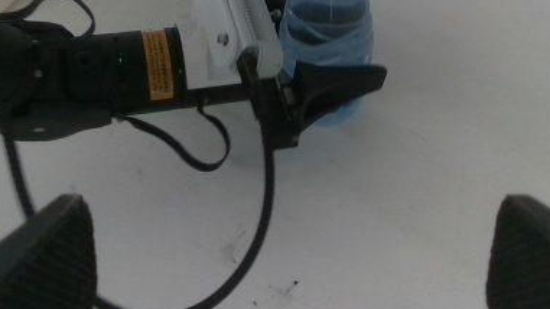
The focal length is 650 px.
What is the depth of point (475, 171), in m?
0.484
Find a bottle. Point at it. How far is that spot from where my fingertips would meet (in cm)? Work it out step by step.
Where the fingertips would meet: at (287, 250), depth ≈ 11.9 cm
Bottle: at (325, 28), depth ≈ 42.6 cm
Ahead = object depth - fingertip depth = 42.6 - 11.9 = 30.7 cm
Right of the fingertips ≈ 4.4 cm
Down from the fingertips ≈ -6.2 cm
Distance = √(ahead² + right² + down²) = √(30.7² + 4.4² + (-6.2)²) = 31.6 cm
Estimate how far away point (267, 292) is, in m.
0.441
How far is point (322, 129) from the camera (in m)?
0.512
